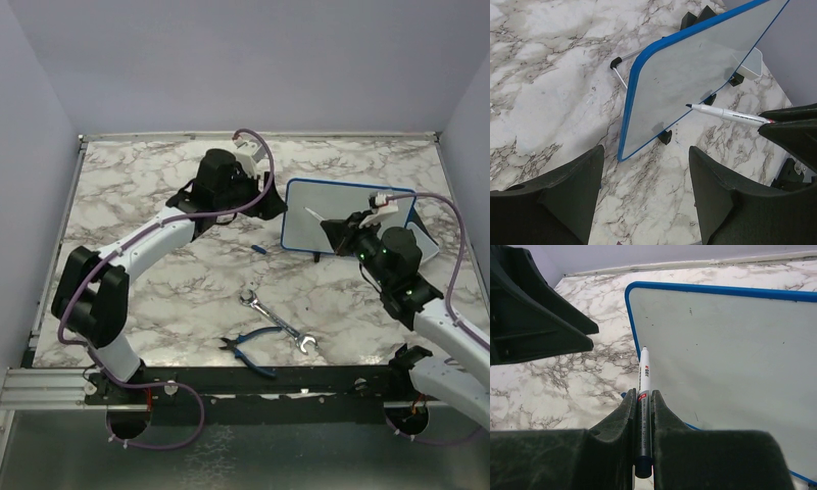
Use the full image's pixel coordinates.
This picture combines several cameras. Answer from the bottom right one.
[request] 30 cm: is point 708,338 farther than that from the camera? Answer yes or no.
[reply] No
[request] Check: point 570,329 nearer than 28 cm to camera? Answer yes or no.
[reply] Yes
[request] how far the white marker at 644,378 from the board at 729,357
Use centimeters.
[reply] Roughly 9 cm in a straight line.
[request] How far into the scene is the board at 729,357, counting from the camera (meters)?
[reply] The camera is 0.19 m from the board at 729,357.
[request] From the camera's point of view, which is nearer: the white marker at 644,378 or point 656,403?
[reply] Point 656,403 is in front.
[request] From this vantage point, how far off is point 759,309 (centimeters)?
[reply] Approximately 15 cm.
